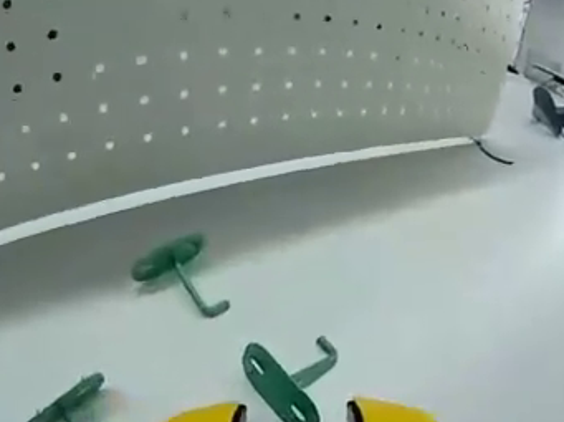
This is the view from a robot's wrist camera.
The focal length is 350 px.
The distance separating the white table @ [513, 315] and the board @ [174, 267] is roughly 20.7 cm.
A string stretched from point [338, 199] to the large white pegboard @ [166, 19] would measure 17.4 cm.
Going straight from point [396, 80] to point [363, 247] covers 16.6 cm.
Taking depth into account, point [447, 100] and point [219, 227] are 28.2 cm apart.
Between point [561, 81] and the white table @ [513, 315], the greater distance from the camera belongs to point [561, 81].
A string stretched from point [561, 81] to point [470, 43] would measure 175.1 cm.
